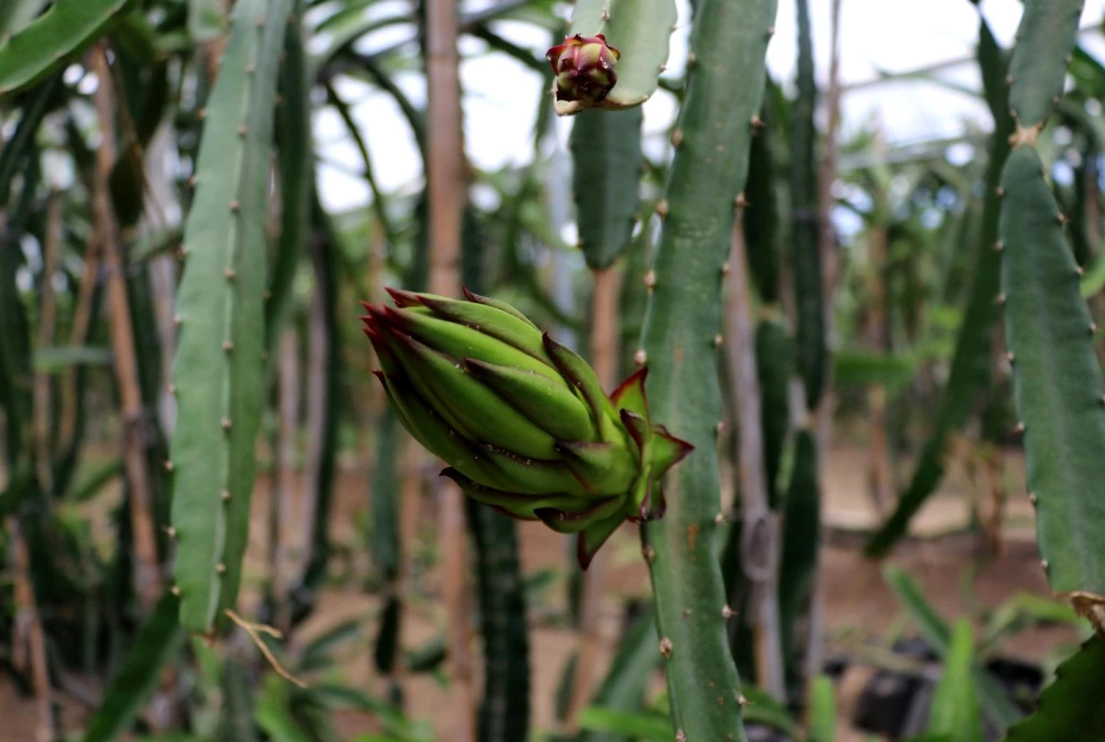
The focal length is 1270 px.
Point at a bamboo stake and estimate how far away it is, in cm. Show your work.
Position in the image: (125, 347)
Opposite edges: (94, 50), (151, 607)
Size in the image = sqrt((151 - 94)**2 + (607 - 50)**2) = 560 px
Actual size ~ 85.0 cm
Depth = focal length * actual size / size in the image = 1270 * 85.0 / 560 = 192.8 cm
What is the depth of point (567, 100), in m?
0.926
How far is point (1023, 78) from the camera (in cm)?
116.6
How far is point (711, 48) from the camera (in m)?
1.145
